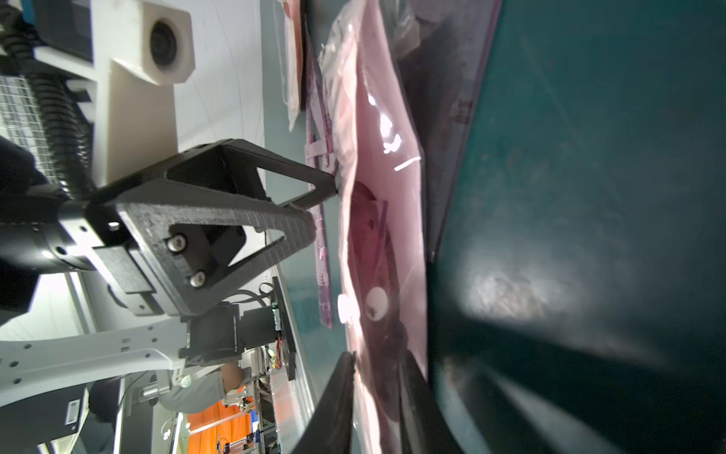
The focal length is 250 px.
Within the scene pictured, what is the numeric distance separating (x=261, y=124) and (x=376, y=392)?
0.623m

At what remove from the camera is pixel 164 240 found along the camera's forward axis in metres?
0.108

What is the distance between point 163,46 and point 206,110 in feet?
1.706

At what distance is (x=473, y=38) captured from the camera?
7.7cm

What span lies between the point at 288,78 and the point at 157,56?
0.172m

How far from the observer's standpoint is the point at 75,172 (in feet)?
0.376

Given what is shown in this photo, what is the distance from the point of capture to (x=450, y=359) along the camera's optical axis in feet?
0.310

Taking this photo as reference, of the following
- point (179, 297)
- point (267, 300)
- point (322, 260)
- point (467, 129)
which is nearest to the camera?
point (467, 129)

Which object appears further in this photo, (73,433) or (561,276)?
(73,433)

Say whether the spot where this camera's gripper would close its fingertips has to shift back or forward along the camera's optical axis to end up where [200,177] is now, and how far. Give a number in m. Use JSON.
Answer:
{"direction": "forward", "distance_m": 0.052}

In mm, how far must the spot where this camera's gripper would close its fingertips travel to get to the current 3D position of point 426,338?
22

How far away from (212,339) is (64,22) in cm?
39.0

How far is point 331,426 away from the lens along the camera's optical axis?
62 mm

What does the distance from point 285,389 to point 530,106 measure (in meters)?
0.555

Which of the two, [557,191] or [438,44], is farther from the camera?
[438,44]

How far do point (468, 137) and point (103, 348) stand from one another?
1.583 ft

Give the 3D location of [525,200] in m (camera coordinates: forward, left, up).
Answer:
(0.068, -0.042, 0.006)

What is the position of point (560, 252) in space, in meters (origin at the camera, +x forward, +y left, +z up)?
(0.061, -0.047, -0.006)

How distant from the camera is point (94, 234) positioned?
105 millimetres

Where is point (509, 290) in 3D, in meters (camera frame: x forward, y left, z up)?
(0.073, -0.041, -0.018)

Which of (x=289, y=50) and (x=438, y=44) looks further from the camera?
(x=289, y=50)

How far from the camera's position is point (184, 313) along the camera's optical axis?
0.401 ft

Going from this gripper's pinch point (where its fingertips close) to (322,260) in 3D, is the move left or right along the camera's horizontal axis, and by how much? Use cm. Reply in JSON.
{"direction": "left", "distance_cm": 4.3}

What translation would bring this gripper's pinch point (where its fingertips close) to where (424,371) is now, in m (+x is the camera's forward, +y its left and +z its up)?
(0.005, -0.018, -0.003)

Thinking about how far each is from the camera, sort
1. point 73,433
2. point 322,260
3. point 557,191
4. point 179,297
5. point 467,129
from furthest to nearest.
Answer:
point 73,433, point 322,260, point 179,297, point 467,129, point 557,191

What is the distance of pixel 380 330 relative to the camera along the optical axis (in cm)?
9.9

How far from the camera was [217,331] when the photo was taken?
1.318 feet
